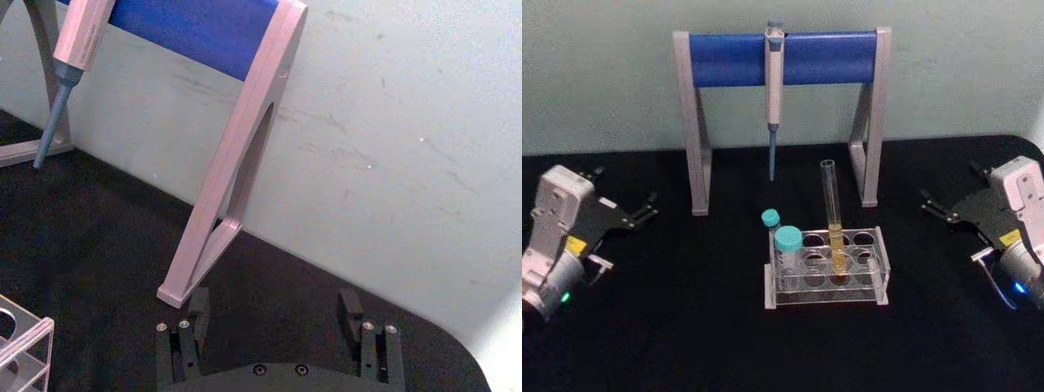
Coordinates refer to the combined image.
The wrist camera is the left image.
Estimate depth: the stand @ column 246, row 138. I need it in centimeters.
Approx. 26.3 cm.
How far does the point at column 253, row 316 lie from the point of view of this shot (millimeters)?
Approx. 323 mm.
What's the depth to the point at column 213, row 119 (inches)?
Approx. 16.5 in.
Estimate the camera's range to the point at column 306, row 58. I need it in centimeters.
Approx. 36.2 cm.
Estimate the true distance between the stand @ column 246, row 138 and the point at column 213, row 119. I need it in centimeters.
Approx. 17.2 cm.
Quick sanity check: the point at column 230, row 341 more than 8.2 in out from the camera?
Yes.
